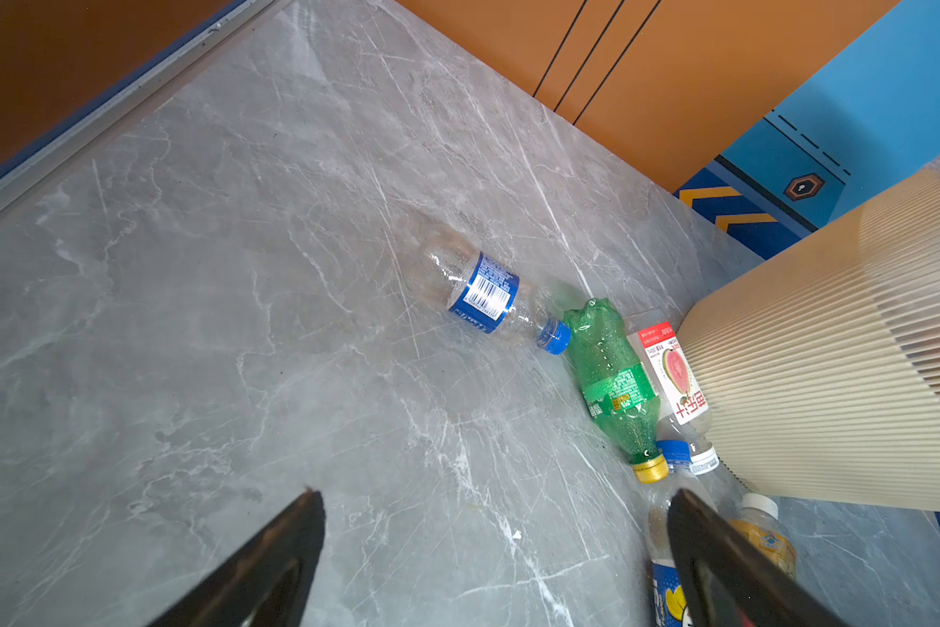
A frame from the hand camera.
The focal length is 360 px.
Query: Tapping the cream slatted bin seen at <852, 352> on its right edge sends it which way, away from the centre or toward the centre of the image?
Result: toward the centre
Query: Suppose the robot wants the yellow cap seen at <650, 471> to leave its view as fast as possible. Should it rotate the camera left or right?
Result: left
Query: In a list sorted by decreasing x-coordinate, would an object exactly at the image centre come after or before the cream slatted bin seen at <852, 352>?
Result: after
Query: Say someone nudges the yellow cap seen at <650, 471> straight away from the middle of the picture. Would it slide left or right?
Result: right
